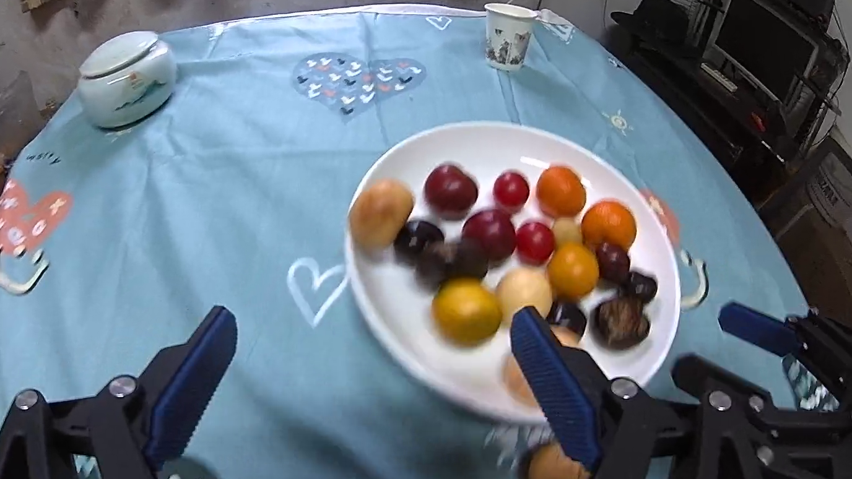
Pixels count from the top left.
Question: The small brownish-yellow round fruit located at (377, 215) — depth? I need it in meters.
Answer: It's 0.22 meters away.

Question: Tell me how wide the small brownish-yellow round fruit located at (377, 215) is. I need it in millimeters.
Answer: Around 31 millimeters, I'd say.

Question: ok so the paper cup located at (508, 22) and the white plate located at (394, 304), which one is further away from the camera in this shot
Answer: That's the paper cup.

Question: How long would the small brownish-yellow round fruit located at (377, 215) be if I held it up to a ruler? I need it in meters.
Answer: Roughly 0.04 meters.

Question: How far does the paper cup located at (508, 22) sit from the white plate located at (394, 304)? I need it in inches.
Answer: Looks like 15 inches.

